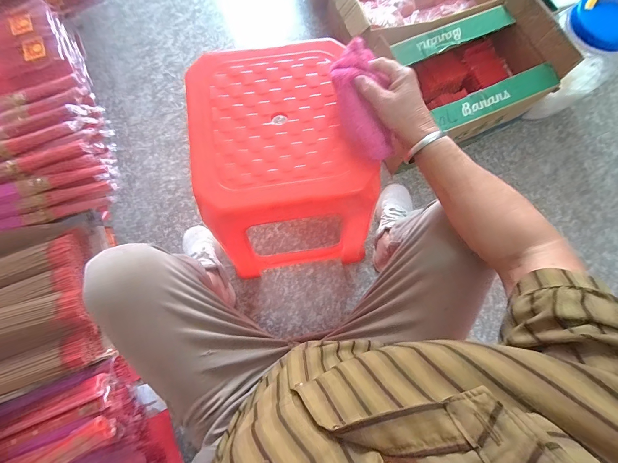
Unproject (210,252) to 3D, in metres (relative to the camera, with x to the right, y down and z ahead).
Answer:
(-0.277, 0.058, 0.833)

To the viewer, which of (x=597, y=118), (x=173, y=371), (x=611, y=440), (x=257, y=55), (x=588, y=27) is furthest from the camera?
(x=597, y=118)

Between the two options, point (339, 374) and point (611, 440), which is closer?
point (611, 440)

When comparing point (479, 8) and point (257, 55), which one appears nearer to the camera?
point (257, 55)

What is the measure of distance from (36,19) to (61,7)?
4.89 inches

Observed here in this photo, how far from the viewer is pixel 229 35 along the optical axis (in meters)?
1.103

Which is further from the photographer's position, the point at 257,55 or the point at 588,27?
the point at 588,27

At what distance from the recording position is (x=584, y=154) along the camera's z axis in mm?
923

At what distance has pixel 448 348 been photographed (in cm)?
26.2

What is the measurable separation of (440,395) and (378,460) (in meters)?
0.077

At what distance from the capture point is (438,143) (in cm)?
38.5

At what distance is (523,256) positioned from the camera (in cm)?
34.3

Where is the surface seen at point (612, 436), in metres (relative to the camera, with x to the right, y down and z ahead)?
(0.175, 0.118, 0.171)

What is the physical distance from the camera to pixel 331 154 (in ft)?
1.508

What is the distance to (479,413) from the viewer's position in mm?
175

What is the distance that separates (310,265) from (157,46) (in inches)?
39.23

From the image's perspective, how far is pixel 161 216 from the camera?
3.138 ft

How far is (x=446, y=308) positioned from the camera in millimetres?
427

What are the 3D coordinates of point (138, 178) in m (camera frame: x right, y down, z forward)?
(-0.565, -0.176, 0.982)

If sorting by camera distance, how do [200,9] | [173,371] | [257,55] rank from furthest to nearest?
1. [200,9]
2. [257,55]
3. [173,371]

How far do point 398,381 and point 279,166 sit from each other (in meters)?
0.330

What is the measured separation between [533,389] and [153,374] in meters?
0.424

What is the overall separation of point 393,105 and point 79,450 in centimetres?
83.6
